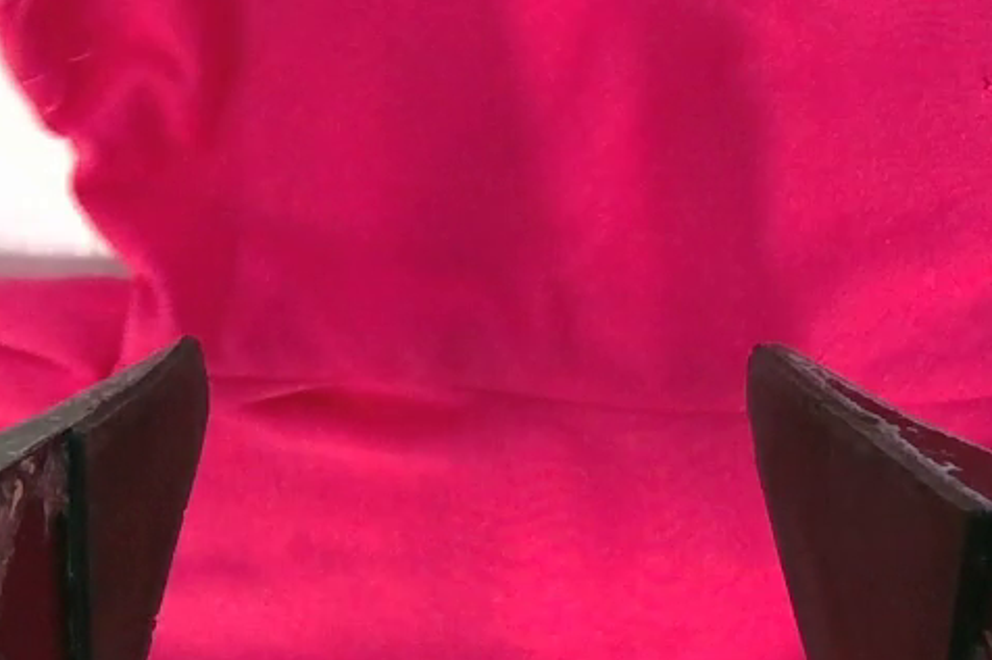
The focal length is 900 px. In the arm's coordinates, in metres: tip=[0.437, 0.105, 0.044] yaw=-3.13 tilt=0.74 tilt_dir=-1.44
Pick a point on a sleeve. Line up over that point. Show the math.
Sleeve: at (655, 46)
Spot straight below the gripper: (489, 331)
Error right in the picture ≈ 0.029 m
Error up in the picture ≈ 0.052 m
Picture right, in the arm's axes = (cos(yaw), sin(yaw)) = (cos(-3.13), sin(-3.13)) = (-1.000, -0.012)
Picture up, in the arm's axes = (-sin(yaw), cos(yaw)) = (0.012, -1.000)
Move = error right × picture right + error up × picture up = 0.029 × (-1.000, -0.012) + 0.052 × (0.012, -1.000) = (-0.028, -0.052) m
Goal = tip + move = (0.437, 0.105) + (-0.028, -0.052) = (0.409, 0.053) m
Length of the move = √((-0.028)² + (-0.052)²) = 0.059 m
Lined up before the move (within 0.02 m)? 0.059 ≥ 0.02, so no
